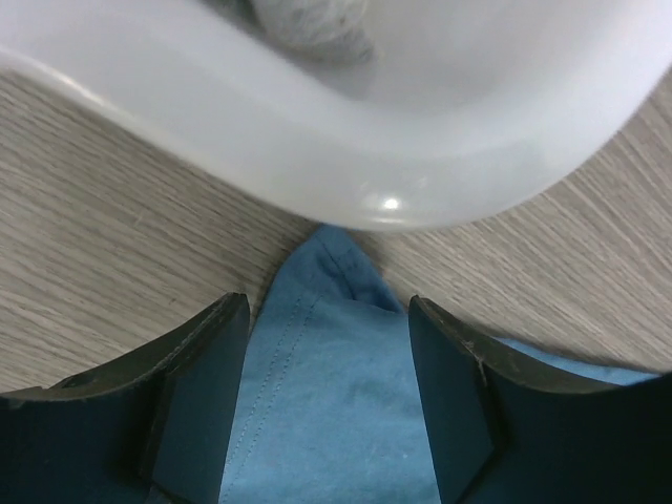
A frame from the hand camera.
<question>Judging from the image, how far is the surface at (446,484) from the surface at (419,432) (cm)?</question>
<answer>About 9.7 cm.</answer>
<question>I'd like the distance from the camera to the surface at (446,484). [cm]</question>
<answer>About 10.2 cm.</answer>
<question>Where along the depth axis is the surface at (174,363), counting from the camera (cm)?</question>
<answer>About 8.5 cm.</answer>
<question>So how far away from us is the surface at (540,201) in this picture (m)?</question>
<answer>About 0.179 m.</answer>
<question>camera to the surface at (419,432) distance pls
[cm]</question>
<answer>About 19.5 cm.</answer>
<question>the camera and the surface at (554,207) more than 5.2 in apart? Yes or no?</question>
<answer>Yes.</answer>
